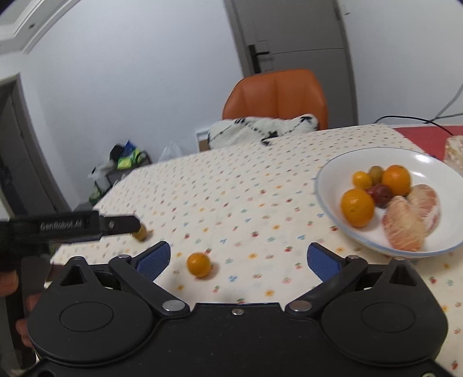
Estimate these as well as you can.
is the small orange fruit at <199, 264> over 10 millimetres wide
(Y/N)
Y.
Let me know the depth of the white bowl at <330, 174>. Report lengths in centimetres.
24.9
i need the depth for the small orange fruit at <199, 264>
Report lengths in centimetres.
19.2
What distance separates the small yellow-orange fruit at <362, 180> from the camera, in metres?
0.237
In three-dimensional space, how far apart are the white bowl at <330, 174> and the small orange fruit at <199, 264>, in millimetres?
184
